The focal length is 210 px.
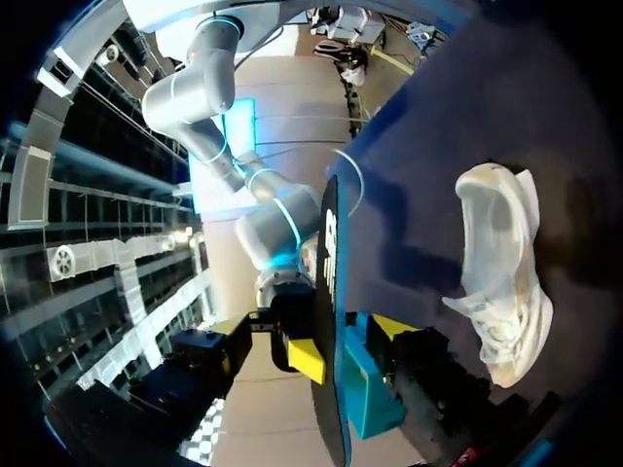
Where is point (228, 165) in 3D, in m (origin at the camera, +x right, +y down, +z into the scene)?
(-0.242, -0.215, 0.550)

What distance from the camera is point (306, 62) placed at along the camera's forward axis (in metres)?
2.011

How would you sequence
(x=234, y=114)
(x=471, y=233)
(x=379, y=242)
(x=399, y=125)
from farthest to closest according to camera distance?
1. (x=234, y=114)
2. (x=379, y=242)
3. (x=399, y=125)
4. (x=471, y=233)

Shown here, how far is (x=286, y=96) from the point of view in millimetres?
1973

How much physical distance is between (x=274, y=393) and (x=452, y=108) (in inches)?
103.17

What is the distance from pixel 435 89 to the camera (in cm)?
25.5

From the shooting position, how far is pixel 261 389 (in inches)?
73.67

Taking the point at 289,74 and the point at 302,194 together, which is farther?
the point at 289,74

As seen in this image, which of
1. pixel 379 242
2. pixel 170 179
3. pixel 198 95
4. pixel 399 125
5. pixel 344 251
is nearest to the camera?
pixel 344 251

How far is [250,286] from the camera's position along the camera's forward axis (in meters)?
2.449

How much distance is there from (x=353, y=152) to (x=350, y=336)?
2.038ft

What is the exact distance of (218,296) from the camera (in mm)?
2400

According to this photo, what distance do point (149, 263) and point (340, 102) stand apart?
529.7cm

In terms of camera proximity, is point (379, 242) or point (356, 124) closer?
point (379, 242)

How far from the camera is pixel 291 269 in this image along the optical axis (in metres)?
0.334

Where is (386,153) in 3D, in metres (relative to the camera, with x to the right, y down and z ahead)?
(0.203, -0.225, 0.483)

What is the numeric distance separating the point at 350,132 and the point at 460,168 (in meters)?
2.255

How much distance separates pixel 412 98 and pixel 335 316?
1.512 feet

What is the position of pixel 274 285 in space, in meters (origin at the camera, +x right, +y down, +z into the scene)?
(-0.052, 0.069, 0.292)

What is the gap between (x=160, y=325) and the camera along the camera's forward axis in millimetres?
3690

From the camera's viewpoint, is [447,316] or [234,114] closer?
[447,316]

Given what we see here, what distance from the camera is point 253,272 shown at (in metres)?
2.410

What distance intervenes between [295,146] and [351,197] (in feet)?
5.133
